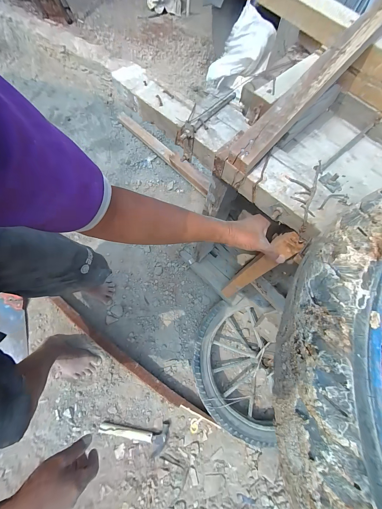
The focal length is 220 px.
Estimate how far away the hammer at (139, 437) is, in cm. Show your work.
Opposite edges: (98, 432), (169, 431)
True span across the line of sight ≈ 25.8 cm
Apparent span = sqrt((169 - 98)^2 + (432 - 431)^2) = 71 px
Distance from the camera = focal length * true span / apparent span = 220 * 25.8 / 71 = 79.9 cm
